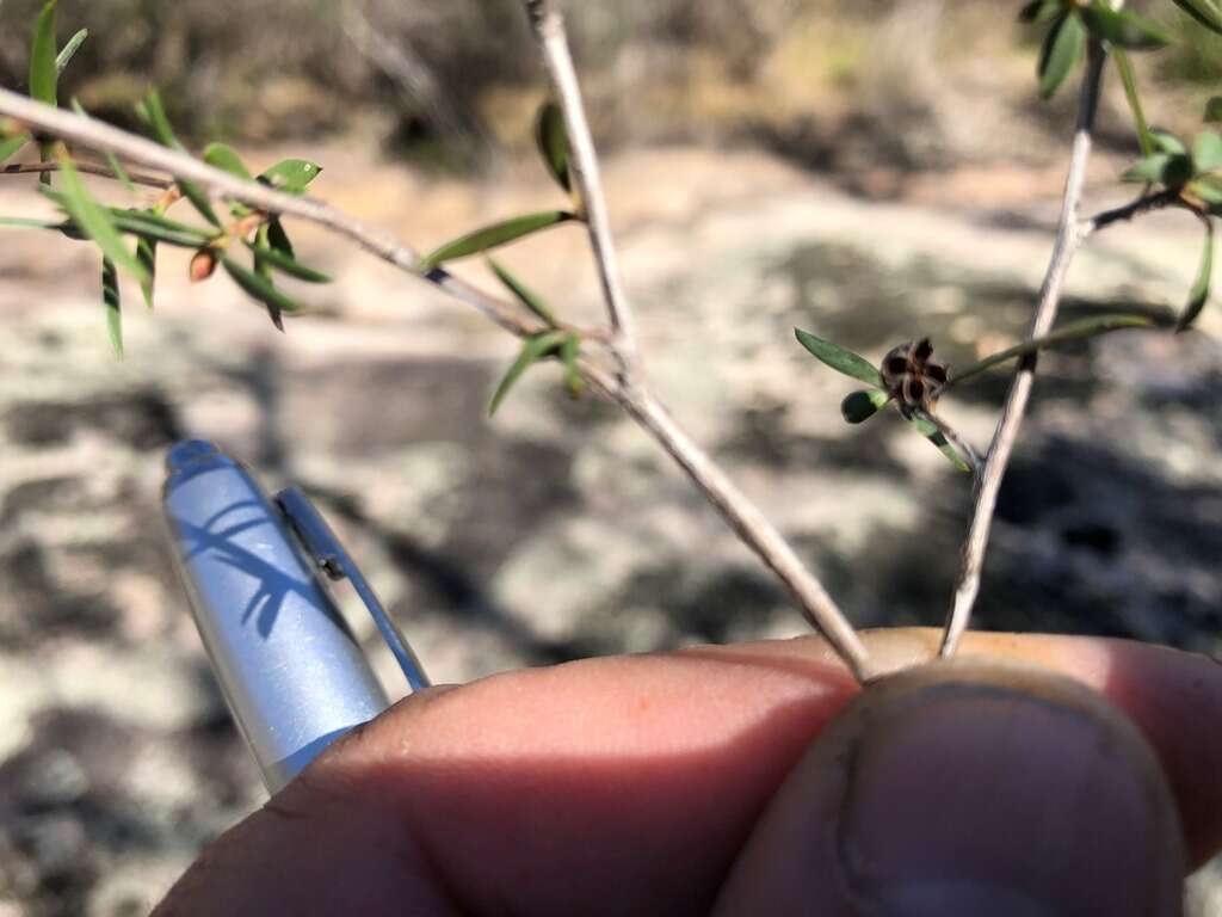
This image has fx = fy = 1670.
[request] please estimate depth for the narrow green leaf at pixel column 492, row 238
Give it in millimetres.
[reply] 92 millimetres.
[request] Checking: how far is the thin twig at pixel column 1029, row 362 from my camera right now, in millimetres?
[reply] 104 millimetres.
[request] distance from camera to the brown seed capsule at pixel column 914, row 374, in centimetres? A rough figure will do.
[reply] 10 centimetres.
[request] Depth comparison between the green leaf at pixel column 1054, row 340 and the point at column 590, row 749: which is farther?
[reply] The point at column 590, row 749.
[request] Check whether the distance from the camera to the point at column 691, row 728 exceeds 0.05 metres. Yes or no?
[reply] Yes.
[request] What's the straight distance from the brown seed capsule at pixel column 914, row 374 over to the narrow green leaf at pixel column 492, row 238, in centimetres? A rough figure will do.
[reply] 3 centimetres.
